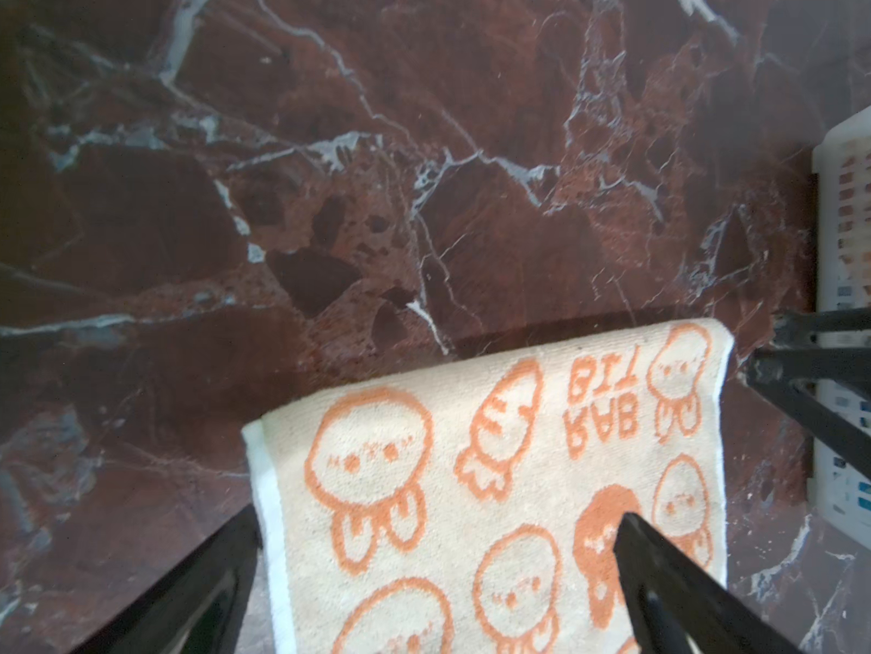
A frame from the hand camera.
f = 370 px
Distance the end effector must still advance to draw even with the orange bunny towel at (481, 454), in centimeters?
Projected onto the approach axis, the distance from the fingertips to the orange bunny towel at (481, 454) comes to 5.7 centimeters.
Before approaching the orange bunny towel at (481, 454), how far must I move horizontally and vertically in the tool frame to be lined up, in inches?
The in-plane displacement from the gripper axis to the orange bunny towel at (481, 454) amounts to 0.8 inches to the right and 1.2 inches down.
